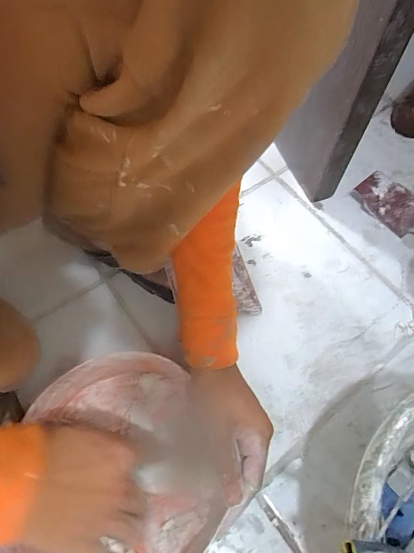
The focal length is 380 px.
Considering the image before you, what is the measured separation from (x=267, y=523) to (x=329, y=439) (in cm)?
10.9

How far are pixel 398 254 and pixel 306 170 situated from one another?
0.18 metres

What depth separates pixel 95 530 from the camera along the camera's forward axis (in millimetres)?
310

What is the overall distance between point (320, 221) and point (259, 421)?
31.7cm

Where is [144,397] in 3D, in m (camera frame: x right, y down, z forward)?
(-0.069, 0.134, 0.437)

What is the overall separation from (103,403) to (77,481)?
13.4 cm

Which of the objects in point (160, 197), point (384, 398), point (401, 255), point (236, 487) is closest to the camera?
point (160, 197)

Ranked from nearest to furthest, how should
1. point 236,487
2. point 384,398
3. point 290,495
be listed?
1. point 236,487
2. point 290,495
3. point 384,398

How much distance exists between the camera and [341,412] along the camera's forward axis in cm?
45.4

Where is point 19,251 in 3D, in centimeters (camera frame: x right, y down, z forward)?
(-24.8, -3.4, 51.3)

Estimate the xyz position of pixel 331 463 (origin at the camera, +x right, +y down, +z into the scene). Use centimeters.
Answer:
(13.6, 20.2, 42.0)

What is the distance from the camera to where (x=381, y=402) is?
0.45 meters

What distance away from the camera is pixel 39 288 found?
509 mm

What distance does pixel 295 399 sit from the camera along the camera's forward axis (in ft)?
1.46

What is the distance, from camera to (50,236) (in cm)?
52.8

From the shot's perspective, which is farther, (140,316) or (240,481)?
(140,316)

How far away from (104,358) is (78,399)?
0.06m

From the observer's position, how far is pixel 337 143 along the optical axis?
1.510ft

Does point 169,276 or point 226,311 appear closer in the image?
point 226,311

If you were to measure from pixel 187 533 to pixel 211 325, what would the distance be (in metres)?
0.20

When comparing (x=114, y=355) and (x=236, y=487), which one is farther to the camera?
(x=114, y=355)

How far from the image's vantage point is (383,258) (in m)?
0.53

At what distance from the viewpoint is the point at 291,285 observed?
51.1 cm
